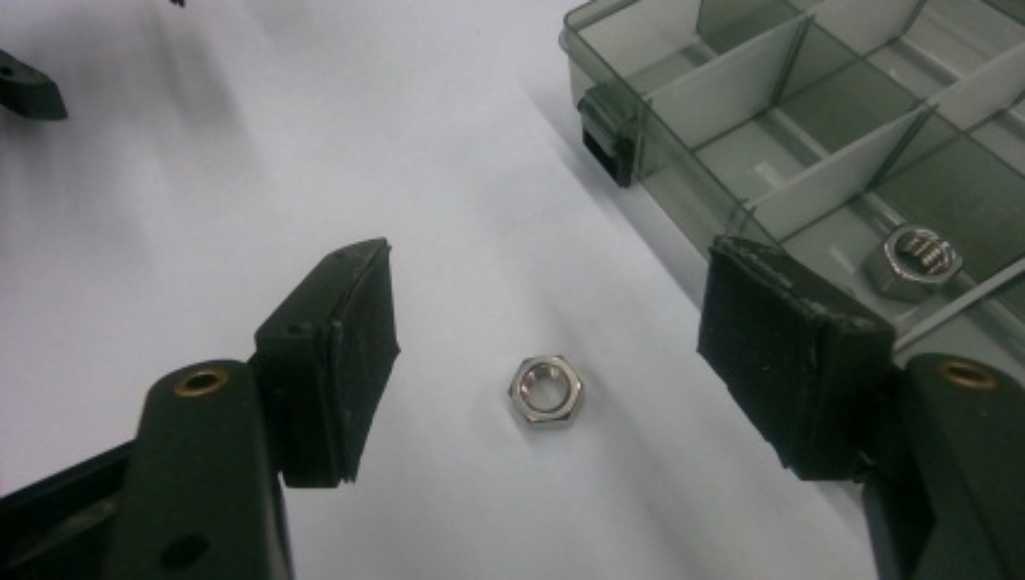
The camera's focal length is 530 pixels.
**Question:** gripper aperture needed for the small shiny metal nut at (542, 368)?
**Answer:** I'd put it at 2.2 centimetres.

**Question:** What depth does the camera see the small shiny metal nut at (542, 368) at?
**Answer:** About 16.7 centimetres from the camera.

